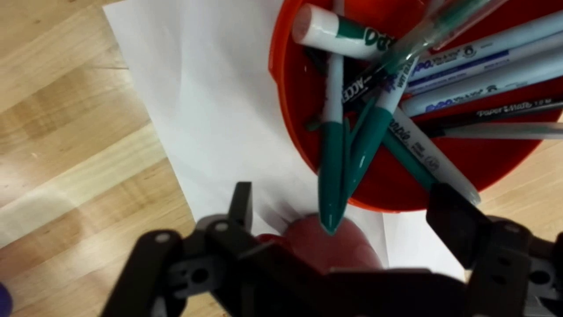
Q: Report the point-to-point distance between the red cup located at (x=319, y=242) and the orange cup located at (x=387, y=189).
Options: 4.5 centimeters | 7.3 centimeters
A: 7.3 centimeters
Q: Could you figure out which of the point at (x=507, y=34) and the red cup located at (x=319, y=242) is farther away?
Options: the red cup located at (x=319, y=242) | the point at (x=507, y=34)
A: the red cup located at (x=319, y=242)
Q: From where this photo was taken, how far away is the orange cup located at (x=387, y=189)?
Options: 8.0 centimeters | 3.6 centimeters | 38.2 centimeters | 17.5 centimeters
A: 17.5 centimeters
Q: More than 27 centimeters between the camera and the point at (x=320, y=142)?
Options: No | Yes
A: No
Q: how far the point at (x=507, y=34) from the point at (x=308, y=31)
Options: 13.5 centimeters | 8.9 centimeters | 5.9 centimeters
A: 8.9 centimeters
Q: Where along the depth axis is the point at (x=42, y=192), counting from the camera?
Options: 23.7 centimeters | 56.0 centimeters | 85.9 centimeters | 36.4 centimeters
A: 23.7 centimeters
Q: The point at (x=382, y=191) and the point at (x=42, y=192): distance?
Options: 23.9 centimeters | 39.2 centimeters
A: 23.9 centimeters
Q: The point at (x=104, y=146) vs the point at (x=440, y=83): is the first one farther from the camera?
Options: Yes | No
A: Yes
